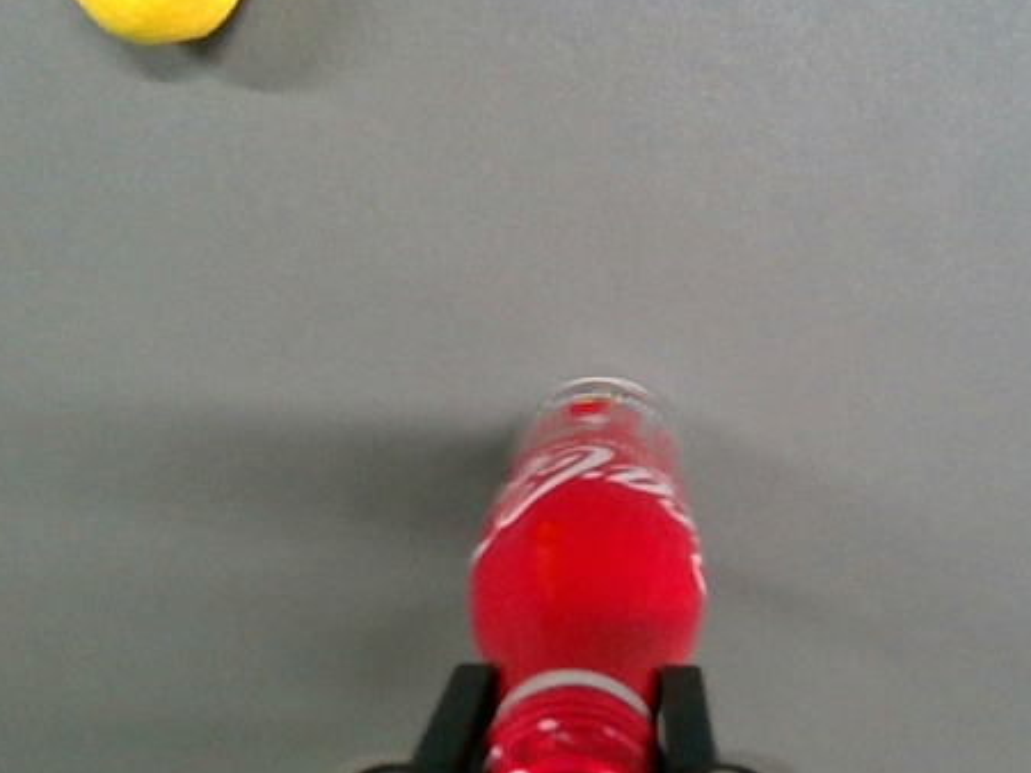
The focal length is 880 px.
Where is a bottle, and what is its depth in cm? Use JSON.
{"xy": [588, 593], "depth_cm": 16.2}
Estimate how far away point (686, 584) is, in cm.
17.8
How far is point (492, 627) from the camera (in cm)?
16.7
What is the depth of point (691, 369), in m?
0.288
